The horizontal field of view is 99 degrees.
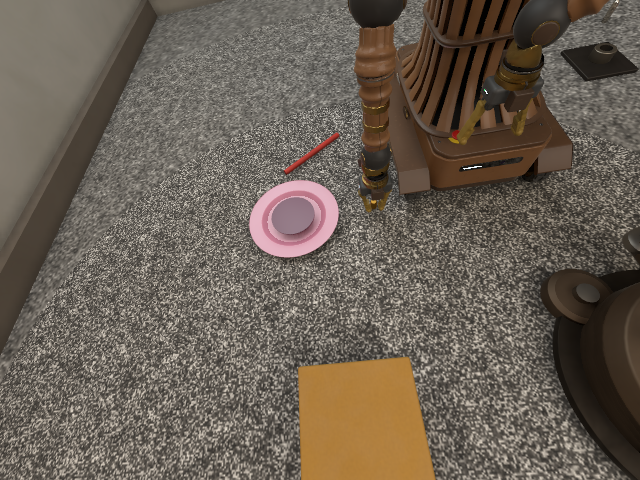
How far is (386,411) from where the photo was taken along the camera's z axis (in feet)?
1.595

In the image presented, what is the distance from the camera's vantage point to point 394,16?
43.0 cm

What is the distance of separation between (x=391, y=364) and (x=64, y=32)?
191.8cm

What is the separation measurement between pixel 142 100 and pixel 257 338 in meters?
1.418

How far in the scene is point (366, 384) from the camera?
51.1 cm

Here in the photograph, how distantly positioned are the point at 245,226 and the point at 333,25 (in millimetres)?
1284

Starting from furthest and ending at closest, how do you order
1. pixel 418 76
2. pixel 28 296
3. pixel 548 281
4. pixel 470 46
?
pixel 28 296 → pixel 418 76 → pixel 548 281 → pixel 470 46

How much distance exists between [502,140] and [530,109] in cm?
11.2

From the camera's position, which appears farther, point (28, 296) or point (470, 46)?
point (28, 296)

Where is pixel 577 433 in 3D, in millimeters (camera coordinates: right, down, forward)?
(519, 390, 552)

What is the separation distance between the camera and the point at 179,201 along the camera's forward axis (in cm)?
103.4

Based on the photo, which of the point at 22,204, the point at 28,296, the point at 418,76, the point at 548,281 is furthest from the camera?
the point at 22,204

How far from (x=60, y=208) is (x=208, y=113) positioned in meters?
0.714

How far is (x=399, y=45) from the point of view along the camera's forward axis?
1.293 meters

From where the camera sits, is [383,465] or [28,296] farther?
[28,296]

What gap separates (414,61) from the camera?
79.1cm

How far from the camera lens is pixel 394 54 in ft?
1.541

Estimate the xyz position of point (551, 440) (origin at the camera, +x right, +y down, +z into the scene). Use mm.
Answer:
(468, 405, 553)

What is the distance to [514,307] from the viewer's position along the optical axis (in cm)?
68.0

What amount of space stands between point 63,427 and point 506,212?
1.346 meters

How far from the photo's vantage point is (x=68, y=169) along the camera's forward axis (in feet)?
3.725

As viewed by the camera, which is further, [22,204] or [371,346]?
[22,204]

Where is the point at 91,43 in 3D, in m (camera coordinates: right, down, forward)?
(-1.167, -1.003, 1.396)
